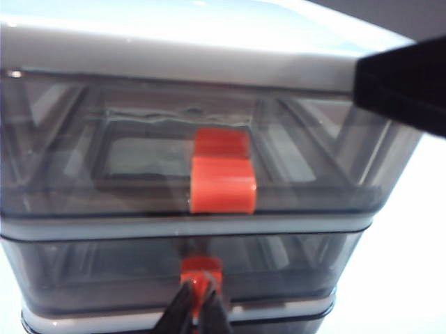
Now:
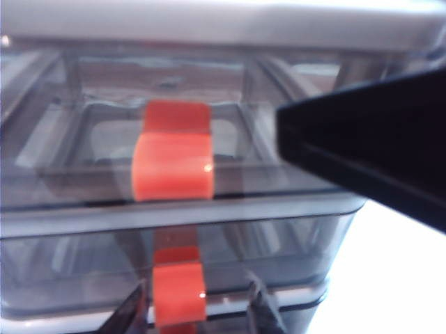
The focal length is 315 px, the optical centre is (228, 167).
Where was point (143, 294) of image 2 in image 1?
on the gripper
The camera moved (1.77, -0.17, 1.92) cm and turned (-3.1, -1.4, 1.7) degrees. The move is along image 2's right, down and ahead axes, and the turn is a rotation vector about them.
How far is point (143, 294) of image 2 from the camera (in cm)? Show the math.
In image 1: it moves with the camera, so can't triangulate
Estimated depth ~ 9.0 cm
